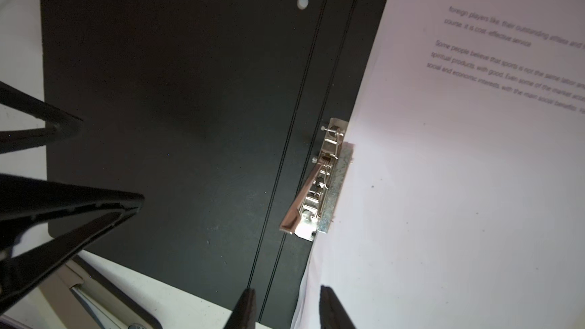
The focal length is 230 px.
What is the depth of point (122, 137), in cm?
21.0
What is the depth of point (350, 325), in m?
0.071
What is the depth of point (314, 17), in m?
0.162
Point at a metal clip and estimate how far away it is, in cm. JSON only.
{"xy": [308, 216], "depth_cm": 19.4}
